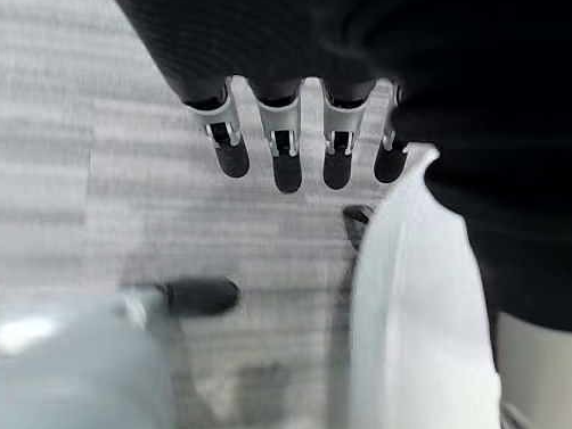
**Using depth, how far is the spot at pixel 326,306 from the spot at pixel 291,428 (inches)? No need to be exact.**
8 inches

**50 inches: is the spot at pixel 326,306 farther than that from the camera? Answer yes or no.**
No

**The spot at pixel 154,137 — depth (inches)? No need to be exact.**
24 inches

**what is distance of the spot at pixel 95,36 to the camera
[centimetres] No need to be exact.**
62 centimetres

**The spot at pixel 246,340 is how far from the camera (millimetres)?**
568 millimetres

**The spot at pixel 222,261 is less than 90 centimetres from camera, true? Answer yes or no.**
Yes

